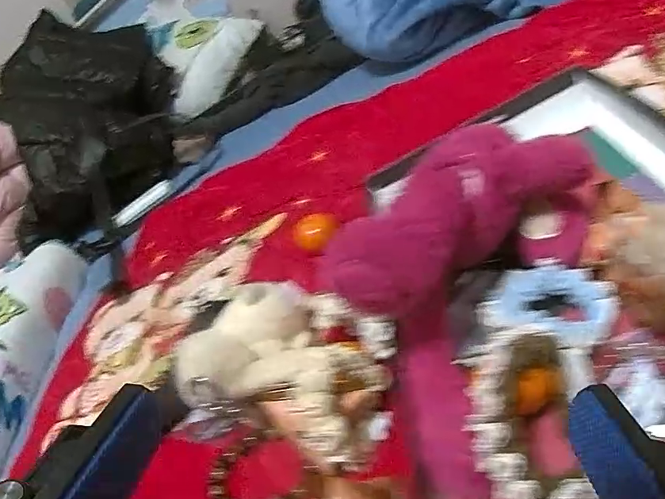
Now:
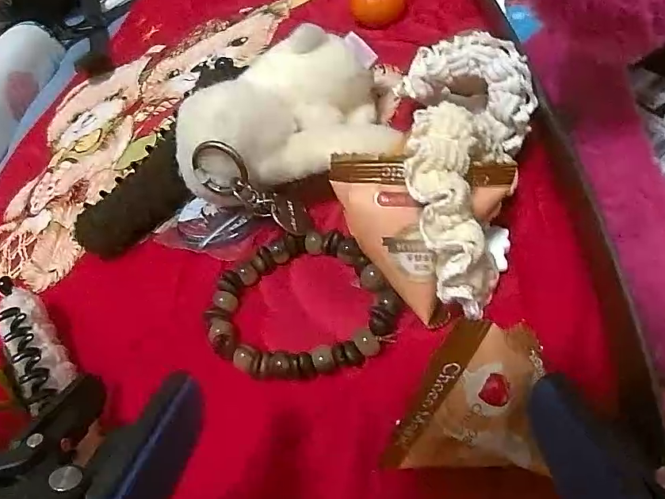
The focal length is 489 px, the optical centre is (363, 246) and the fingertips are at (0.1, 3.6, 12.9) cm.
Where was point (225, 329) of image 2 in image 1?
[220, 491]
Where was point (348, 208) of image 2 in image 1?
[275, 415]
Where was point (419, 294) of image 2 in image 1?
[321, 461]
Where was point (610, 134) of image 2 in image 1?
[424, 347]
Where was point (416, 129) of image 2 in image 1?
[301, 368]
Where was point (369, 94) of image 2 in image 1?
[304, 324]
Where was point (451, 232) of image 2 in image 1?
[323, 426]
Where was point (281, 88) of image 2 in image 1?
[239, 333]
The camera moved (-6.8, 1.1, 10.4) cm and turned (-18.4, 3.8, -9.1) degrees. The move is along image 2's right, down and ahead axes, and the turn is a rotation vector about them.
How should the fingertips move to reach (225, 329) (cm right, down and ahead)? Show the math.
Match in image 1: (220, 491)
Lens distortion: too large to triangulate
Estimated depth ≈ 18.3 cm
Right of the camera ≈ -5.4 cm
Down from the camera ≈ 3.2 cm
Offset = (right, down, depth) − fingertips = (-5.4, 3.2, 18.3) − (0.1, 3.6, 12.9) = (-5.5, -0.4, 5.4) cm
If I closed now, would that point be between the fingertips? no
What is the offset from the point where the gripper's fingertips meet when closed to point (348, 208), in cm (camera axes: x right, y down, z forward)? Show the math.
Match in image 1: (275, 415)
Lens distortion: too large to triangulate
Estimated depth ≈ 15.8 cm
Right of the camera = (x − centre x) × depth / focal length = (348 − 363) × 15.8 / 489 = -0.5 cm
Down from the camera = (y − centre y) × depth / focal length = (208 − 246) × 15.8 / 489 = -1.2 cm
Offset = (right, down, depth) − fingertips = (-0.5, -1.2, 15.8) − (0.1, 3.6, 12.9) = (-0.6, -4.8, 2.9) cm
If I closed now, would that point be between the fingertips? no
